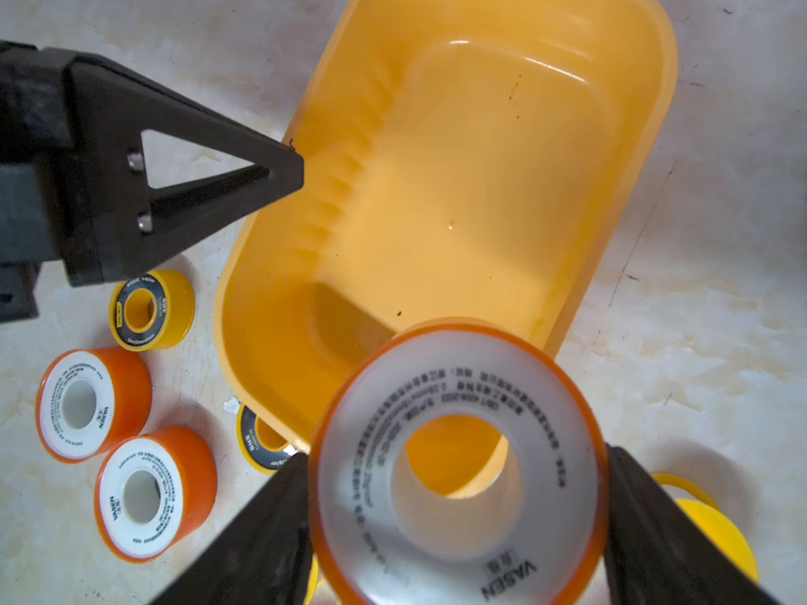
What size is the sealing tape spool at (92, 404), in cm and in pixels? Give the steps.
True size: about 7.9 cm
Opposite edges: (35, 408), (151, 401)
Size in the image = sqrt((151 - 35)^2 + (408 - 401)^2) = 116 px
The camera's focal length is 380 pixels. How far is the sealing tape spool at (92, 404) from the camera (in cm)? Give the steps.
Distance = focal length * true size / size in the image = 380 * 7.9 / 116 = 25.9 cm
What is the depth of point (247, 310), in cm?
21.0
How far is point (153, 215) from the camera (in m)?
0.147
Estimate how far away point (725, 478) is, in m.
0.197
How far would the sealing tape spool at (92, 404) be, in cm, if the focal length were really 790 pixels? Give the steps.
Distance = focal length * true size / size in the image = 790 * 7.9 / 116 = 53.8 cm
